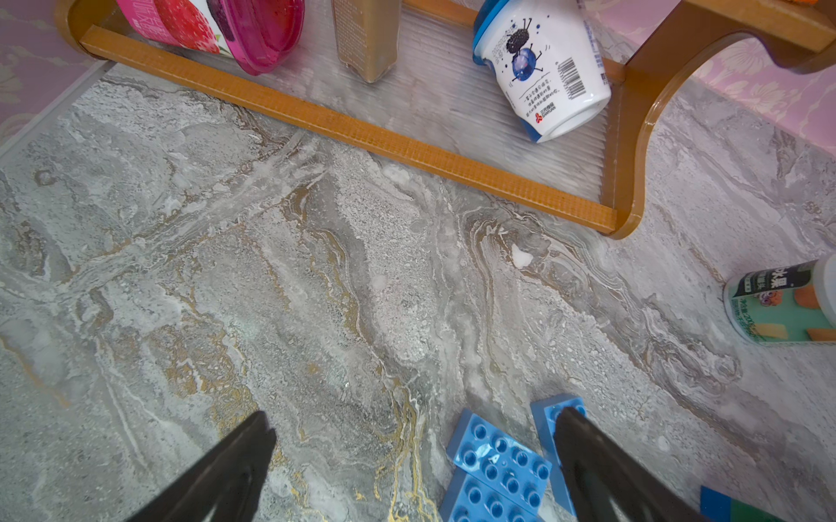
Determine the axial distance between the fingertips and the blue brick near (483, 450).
56 mm.
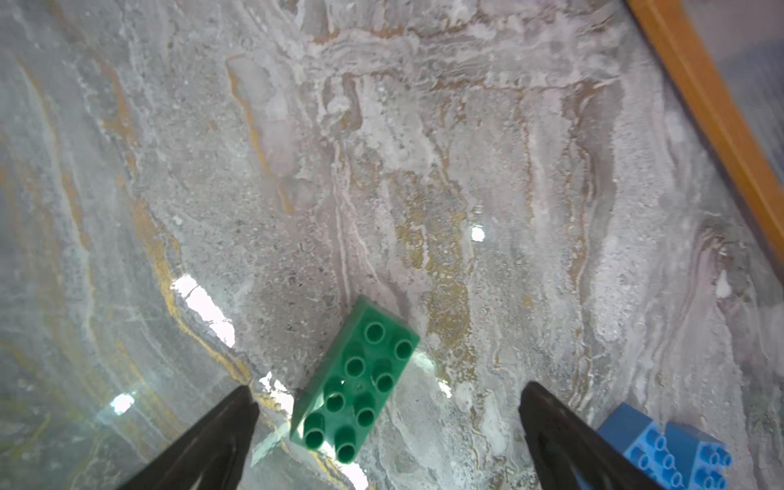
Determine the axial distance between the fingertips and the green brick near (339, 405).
15 mm.
